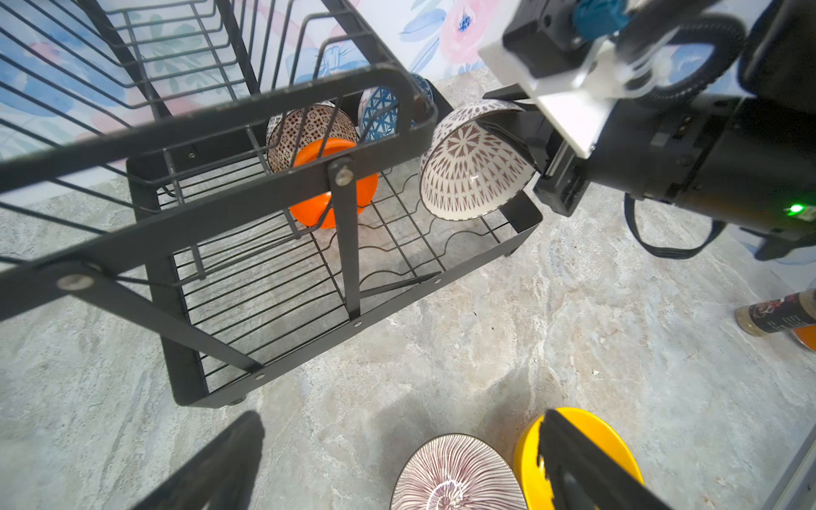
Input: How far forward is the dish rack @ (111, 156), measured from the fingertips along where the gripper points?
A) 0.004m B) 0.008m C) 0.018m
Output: C
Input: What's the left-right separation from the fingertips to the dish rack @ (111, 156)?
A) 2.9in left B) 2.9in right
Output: A
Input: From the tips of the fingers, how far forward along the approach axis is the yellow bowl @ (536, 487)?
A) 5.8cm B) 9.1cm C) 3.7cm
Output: B
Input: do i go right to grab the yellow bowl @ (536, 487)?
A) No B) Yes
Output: B
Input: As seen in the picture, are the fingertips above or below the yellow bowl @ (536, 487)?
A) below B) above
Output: B
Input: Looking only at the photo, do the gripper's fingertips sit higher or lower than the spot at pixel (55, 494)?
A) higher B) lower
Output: A
